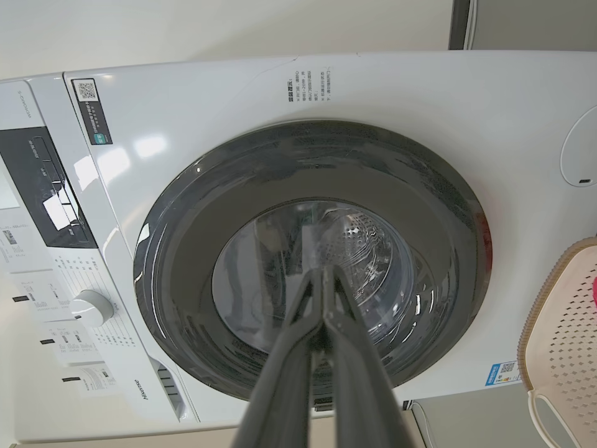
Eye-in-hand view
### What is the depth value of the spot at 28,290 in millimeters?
531 millimetres

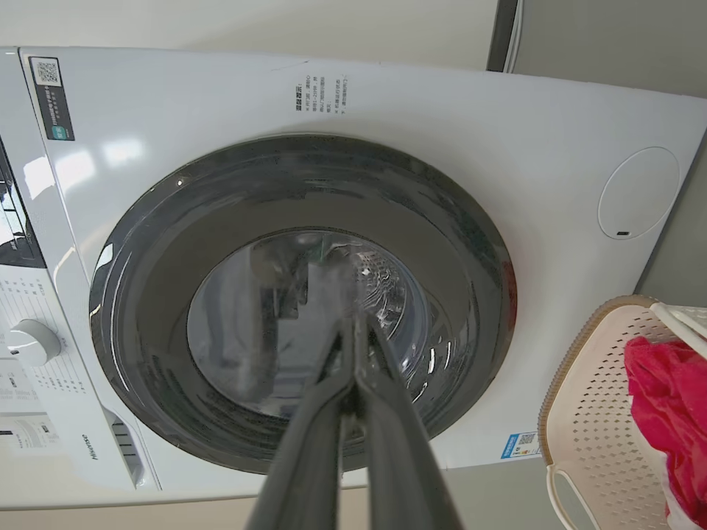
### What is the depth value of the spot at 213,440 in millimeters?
477 millimetres

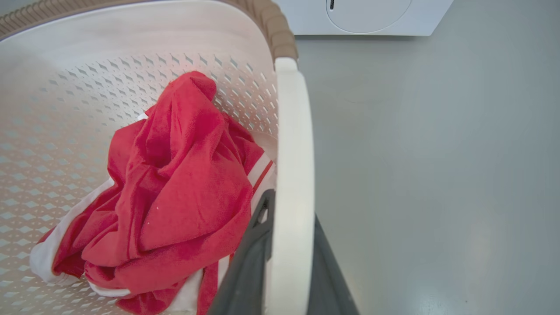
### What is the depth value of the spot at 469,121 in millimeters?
288 millimetres

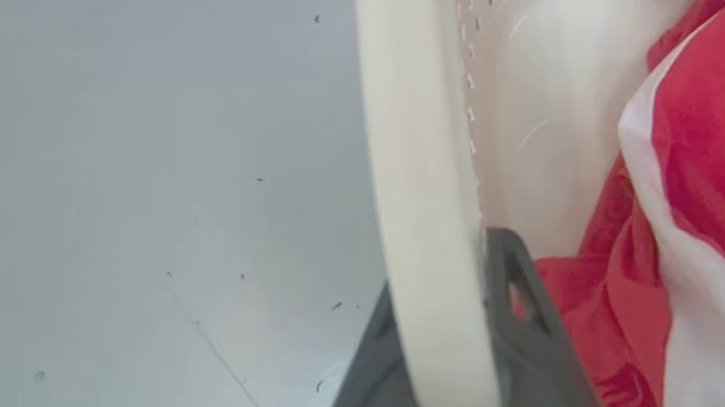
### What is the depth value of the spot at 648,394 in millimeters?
141 millimetres

